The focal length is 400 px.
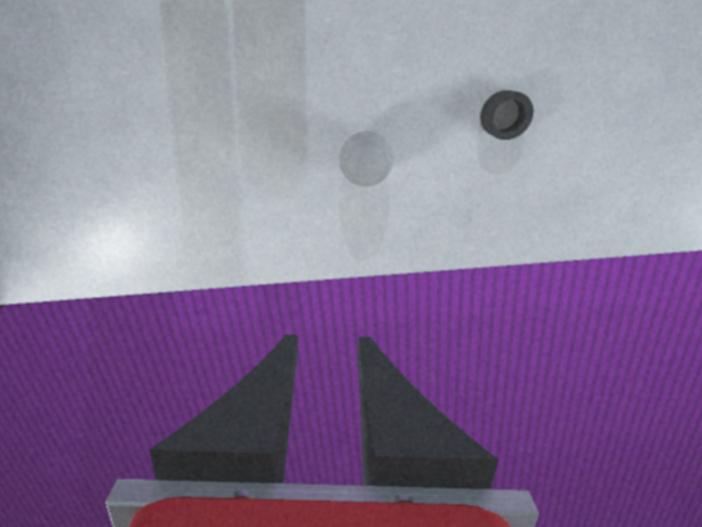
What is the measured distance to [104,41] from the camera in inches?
15.16

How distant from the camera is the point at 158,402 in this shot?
60.33 inches

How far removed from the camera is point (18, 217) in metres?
0.467

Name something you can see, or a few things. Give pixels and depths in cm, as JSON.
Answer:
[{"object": "ball", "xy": [365, 158], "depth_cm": 39.0}]

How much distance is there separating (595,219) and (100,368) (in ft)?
5.265

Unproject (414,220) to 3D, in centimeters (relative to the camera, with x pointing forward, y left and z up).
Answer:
(48.1, -7.5, 5.2)

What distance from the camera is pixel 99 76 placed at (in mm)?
399

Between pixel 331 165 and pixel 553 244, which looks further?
pixel 553 244

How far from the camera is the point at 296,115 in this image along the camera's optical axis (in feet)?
1.386

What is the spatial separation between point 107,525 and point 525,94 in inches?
95.55

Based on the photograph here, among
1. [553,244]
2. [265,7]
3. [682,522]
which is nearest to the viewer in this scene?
[265,7]

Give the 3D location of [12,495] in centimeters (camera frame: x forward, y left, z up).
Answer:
(177.6, 152.6, -104.4)

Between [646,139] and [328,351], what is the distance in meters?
1.154

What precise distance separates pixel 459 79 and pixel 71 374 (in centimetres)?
166.9

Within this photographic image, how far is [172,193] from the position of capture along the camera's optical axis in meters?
0.458

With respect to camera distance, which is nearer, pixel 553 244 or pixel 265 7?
pixel 265 7

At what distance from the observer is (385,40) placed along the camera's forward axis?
393 mm

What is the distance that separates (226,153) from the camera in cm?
43.9
